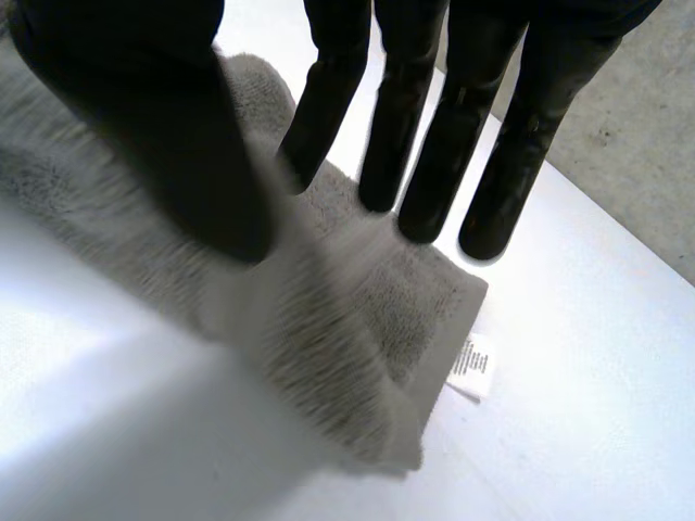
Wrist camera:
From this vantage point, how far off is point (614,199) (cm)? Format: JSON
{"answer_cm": 61.0}
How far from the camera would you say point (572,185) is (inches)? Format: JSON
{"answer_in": 24.6}
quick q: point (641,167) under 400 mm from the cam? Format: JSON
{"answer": false}
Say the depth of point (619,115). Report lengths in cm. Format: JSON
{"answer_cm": 57.8}
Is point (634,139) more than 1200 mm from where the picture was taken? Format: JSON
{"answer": false}
